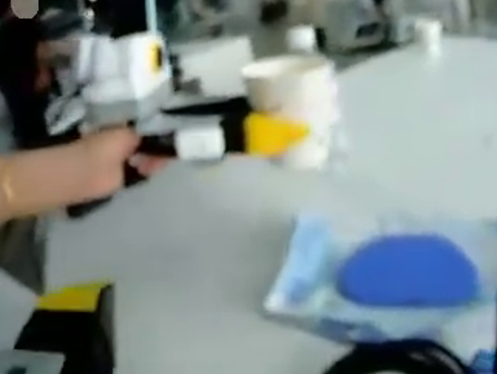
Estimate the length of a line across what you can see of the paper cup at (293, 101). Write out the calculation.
Physical size: about 10.1 cm
Opposite edges: (285, 56), (307, 167)
Size in the image = sqrt((307 - 285)^2 + (167 - 56)^2) = 113 px
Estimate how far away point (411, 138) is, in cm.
44.5
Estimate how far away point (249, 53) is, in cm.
199.3
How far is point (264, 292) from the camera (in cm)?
26.4
